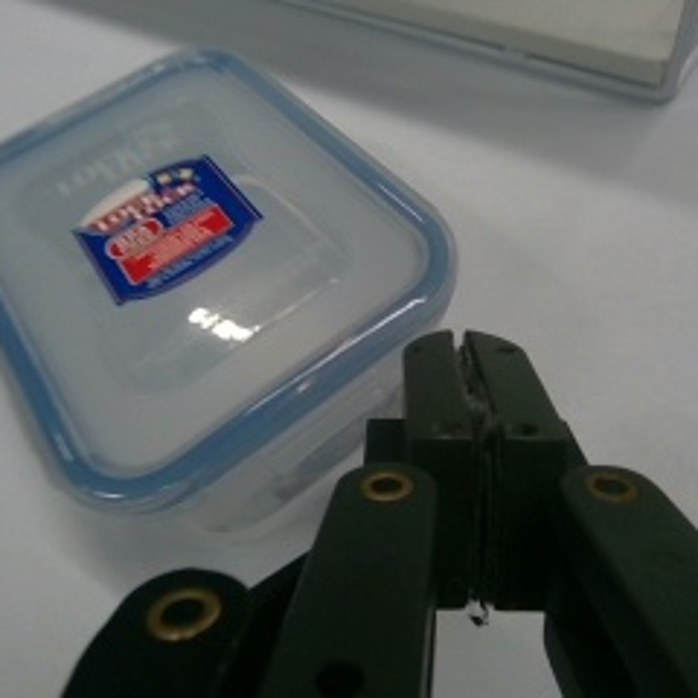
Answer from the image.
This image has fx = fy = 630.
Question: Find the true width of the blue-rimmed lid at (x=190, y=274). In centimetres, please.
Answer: 9.3 cm

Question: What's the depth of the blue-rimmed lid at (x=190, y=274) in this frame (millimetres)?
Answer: 144 mm

